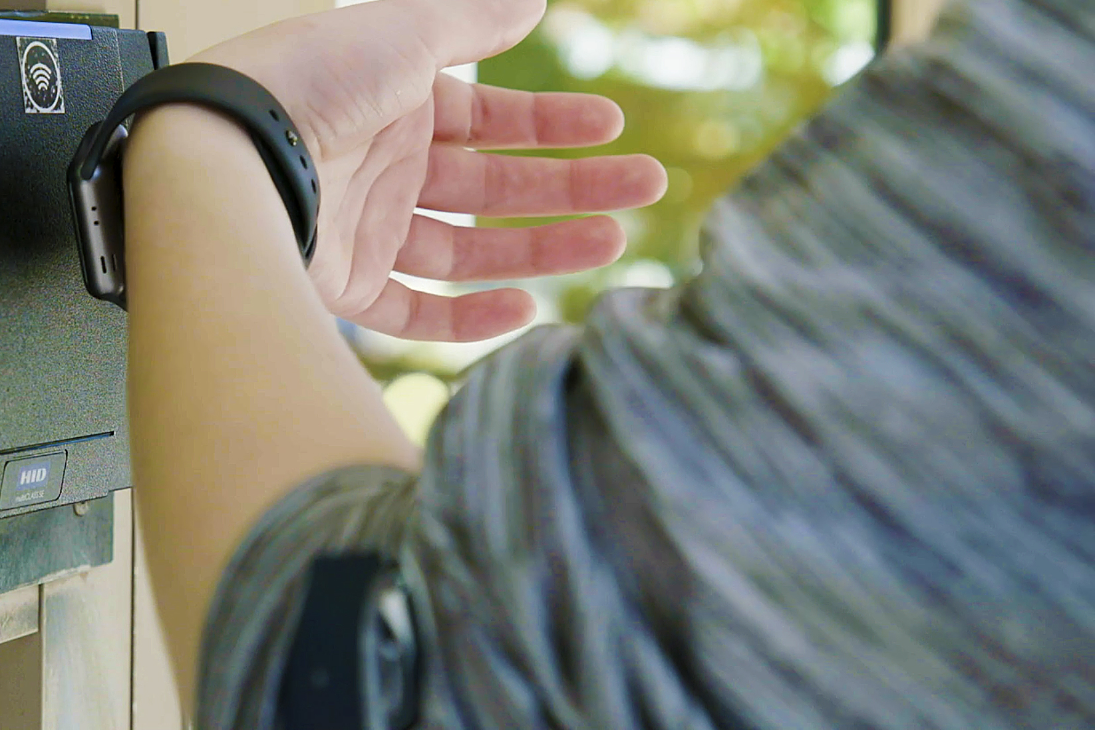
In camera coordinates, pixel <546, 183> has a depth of 0.63 metres.
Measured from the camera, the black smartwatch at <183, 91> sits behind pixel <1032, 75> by 0.15 metres.
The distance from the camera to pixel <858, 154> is 0.35 metres.
